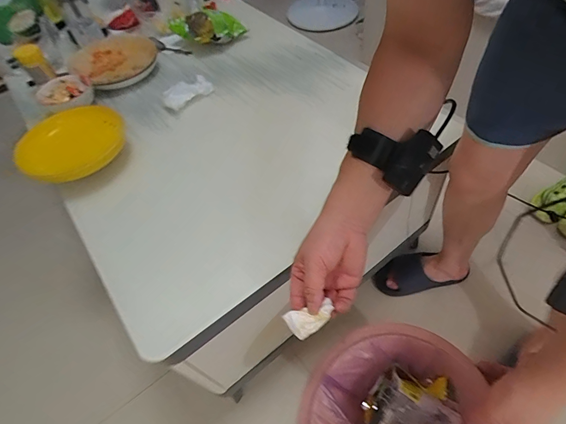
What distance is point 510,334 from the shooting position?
78.7 centimetres

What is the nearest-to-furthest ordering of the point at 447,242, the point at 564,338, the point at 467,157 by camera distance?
1. the point at 564,338
2. the point at 467,157
3. the point at 447,242

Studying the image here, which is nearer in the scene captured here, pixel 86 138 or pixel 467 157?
pixel 467 157

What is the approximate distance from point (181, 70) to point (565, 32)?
74.2 centimetres

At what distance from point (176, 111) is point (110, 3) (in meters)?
0.370

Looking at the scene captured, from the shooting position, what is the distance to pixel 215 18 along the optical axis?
860 mm

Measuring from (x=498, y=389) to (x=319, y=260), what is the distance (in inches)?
9.00

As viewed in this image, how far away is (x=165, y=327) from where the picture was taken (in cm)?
67.1

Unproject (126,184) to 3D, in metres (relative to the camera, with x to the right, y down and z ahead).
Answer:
(-0.303, -0.054, 0.706)

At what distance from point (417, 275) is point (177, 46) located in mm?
870

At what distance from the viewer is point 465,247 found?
2.593 feet

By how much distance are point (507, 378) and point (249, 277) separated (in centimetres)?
46.6

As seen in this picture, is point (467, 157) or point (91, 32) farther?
point (91, 32)

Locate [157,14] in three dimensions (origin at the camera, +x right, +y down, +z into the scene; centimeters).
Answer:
(-31.9, -50.8, 92.3)

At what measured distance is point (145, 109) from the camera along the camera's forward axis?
30.45 inches

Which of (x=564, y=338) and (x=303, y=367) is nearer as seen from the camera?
(x=564, y=338)

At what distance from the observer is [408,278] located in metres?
0.933

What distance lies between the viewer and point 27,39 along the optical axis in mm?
732

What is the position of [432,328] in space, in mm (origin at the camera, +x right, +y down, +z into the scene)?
(414, 322, 924)

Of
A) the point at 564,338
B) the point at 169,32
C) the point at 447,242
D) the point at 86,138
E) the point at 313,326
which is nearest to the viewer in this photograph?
the point at 564,338

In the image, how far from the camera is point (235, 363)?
67.5 cm

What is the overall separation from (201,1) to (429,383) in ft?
3.284

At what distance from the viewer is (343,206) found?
40.3 centimetres
